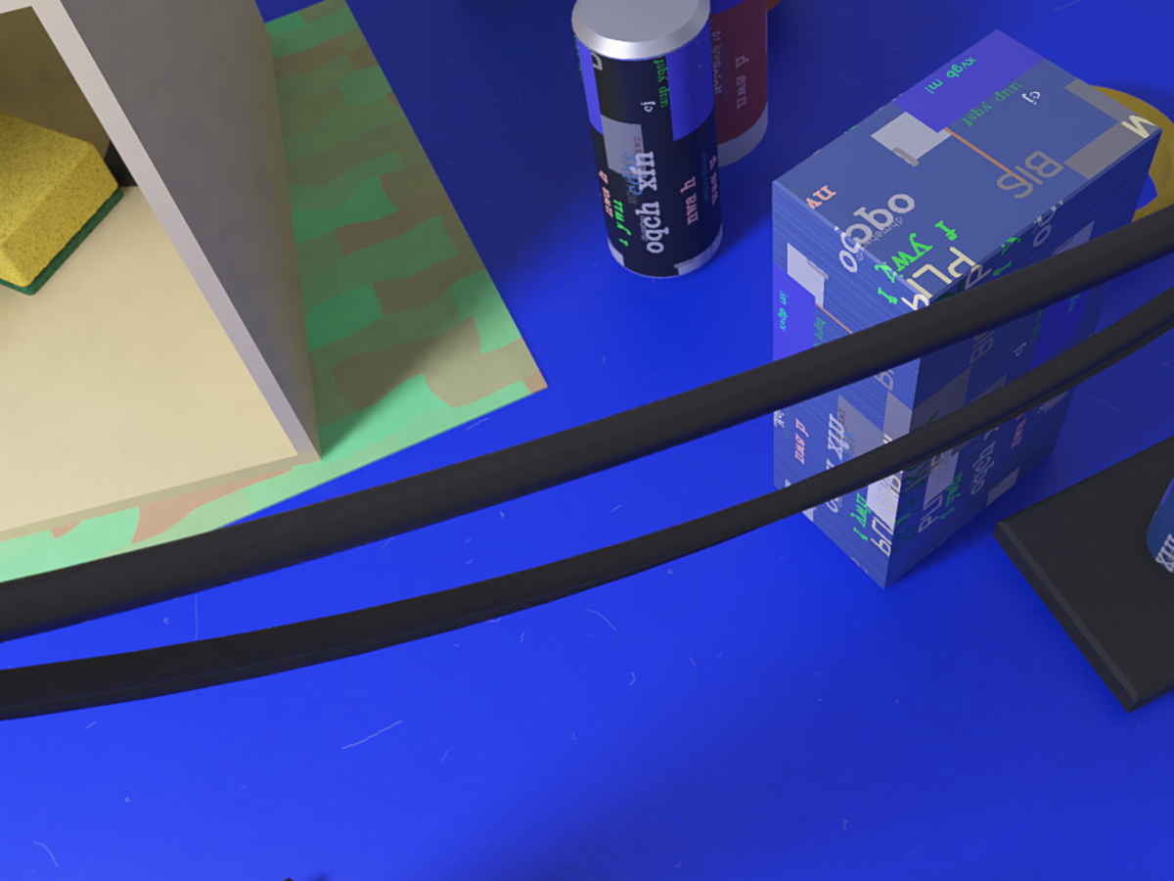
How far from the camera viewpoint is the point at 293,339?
55.2cm

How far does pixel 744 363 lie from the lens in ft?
1.796

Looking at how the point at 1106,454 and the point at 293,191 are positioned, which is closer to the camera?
the point at 1106,454

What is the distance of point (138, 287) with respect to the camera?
1.987ft

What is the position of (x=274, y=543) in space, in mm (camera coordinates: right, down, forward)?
(-54, 18, 218)

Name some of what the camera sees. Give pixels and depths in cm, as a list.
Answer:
- box (928, 235): 34.9 cm

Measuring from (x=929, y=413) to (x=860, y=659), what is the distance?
11.8 centimetres

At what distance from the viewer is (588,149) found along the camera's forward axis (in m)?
0.630

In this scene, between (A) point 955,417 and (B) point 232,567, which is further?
(A) point 955,417

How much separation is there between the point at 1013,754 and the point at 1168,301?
0.200 m

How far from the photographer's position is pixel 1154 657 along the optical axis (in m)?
0.439

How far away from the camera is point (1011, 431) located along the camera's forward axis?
0.452 metres

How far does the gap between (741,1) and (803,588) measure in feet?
0.823

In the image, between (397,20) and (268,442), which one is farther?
(397,20)

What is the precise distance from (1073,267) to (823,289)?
0.118 metres

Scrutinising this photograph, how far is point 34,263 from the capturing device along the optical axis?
0.603 metres

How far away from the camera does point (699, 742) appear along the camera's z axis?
458 millimetres

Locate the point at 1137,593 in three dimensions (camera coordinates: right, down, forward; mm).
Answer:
(197, 55, 452)
